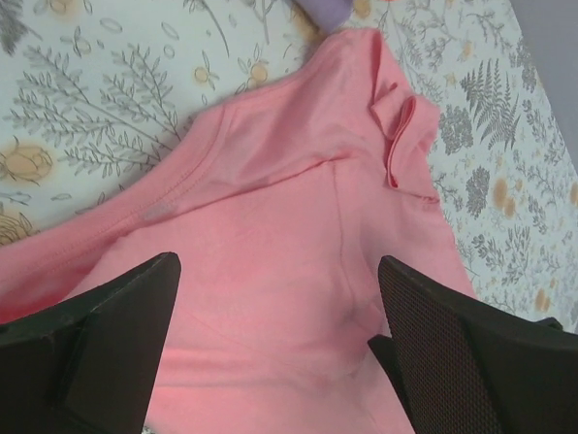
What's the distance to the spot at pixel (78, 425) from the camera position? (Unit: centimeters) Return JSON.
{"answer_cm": 7.8}
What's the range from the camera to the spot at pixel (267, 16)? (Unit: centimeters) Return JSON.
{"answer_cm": 25.1}
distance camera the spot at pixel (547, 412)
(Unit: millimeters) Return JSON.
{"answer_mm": 59}
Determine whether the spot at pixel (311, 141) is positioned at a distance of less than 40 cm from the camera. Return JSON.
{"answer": true}
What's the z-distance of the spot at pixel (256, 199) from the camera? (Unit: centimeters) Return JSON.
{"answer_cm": 25.5}
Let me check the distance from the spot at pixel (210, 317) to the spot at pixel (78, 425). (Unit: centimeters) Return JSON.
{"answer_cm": 16.9}
